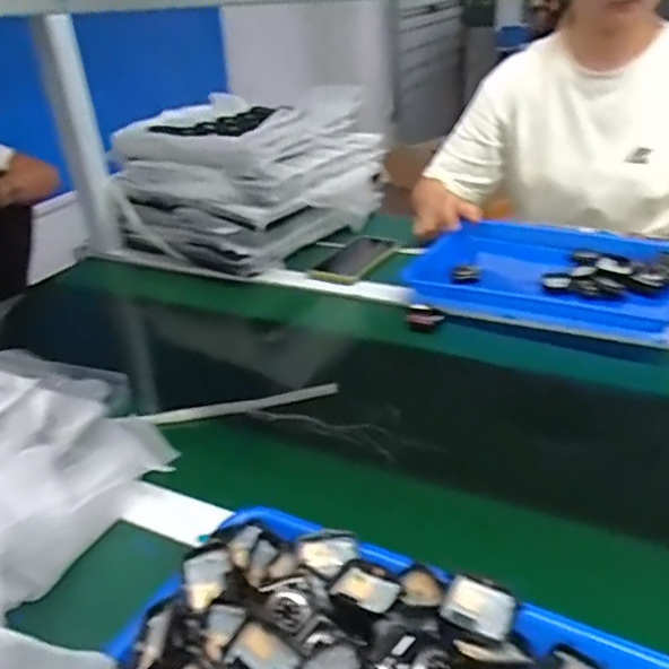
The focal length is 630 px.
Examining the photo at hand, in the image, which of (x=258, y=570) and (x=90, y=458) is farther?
(x=90, y=458)

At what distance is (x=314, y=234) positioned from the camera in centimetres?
96.4

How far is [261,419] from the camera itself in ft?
2.018

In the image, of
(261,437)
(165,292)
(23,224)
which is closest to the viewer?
(261,437)

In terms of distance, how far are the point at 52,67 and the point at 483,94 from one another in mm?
678

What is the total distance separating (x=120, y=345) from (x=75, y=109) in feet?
1.250

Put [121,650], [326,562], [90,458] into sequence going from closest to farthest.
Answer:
1. [121,650]
2. [326,562]
3. [90,458]

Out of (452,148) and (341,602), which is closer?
(341,602)

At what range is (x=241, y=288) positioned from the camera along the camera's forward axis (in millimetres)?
978

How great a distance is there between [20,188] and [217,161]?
1.403 ft

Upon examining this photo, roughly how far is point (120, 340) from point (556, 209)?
770mm

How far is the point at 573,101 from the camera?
1.003 meters

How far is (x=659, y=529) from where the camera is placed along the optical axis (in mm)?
635

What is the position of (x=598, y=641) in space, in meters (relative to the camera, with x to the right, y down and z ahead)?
(0.150, 0.175, 0.361)

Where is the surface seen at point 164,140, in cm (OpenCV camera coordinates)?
(-24.8, -28.2, 92.3)

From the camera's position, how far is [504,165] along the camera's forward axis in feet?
3.652

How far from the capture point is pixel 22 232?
1.150 m

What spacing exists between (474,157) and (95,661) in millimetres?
988

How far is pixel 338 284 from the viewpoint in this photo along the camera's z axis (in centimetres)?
88.4

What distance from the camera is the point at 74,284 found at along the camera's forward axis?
39.33 inches

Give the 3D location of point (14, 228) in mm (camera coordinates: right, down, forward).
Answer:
(-567, -187, 1122)

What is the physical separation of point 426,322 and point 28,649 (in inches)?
20.49

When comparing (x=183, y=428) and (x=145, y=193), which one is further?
(x=145, y=193)
